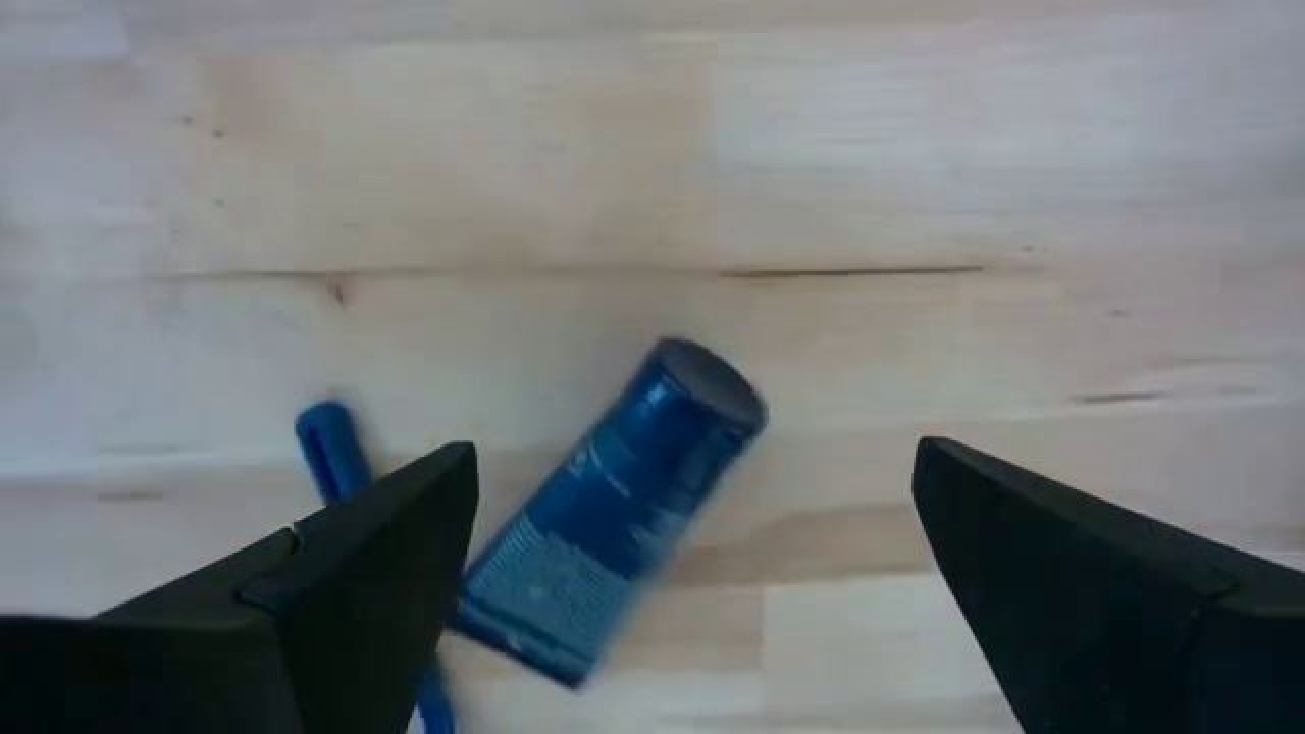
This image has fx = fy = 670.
1. For a two-finger grasp, how wide is the round cap? (in meters) Tell me briefly.
0.026 meters wide.
2. What depth does the camera see the pale wooden table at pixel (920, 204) at? (in meters) Tell me briefly.
Roughly 0.145 meters.
3. Please tell me the depth of the thin blue razor handle as seen from the camera. (in meters) Tell me briefly.
About 0.154 meters from the camera.
